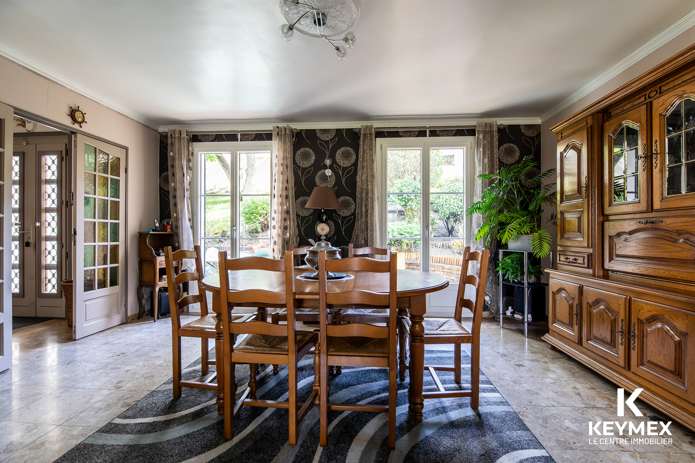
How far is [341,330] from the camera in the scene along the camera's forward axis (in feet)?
5.55

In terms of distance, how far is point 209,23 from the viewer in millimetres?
2381

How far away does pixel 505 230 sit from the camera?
153 inches

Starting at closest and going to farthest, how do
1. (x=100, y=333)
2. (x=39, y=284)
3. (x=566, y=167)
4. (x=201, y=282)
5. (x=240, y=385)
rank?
(x=201, y=282) → (x=240, y=385) → (x=566, y=167) → (x=100, y=333) → (x=39, y=284)

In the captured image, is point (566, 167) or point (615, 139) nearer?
point (615, 139)

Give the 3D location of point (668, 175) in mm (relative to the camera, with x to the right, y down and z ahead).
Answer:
(2015, -351, 2053)

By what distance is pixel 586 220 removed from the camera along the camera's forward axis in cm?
276

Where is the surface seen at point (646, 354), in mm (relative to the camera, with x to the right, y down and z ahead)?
(1923, 792, 2100)

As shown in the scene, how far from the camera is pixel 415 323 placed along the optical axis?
190cm

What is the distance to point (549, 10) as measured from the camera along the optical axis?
2.22m

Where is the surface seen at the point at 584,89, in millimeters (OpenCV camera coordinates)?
(2496, -1496, 3439)

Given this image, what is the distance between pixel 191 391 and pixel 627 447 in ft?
8.66

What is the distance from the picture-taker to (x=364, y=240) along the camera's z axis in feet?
14.3

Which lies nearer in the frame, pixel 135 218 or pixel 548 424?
pixel 548 424

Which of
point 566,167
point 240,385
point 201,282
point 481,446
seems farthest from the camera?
point 566,167

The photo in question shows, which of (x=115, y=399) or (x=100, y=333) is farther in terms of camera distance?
(x=100, y=333)

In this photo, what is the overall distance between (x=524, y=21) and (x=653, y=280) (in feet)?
6.53

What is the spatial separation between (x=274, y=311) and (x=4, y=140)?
2.72 m

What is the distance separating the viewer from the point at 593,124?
8.80 ft

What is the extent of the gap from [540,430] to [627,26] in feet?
9.40

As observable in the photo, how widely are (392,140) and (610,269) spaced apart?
285 cm

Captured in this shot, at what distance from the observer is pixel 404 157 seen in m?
4.50

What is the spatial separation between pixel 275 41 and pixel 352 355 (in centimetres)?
243
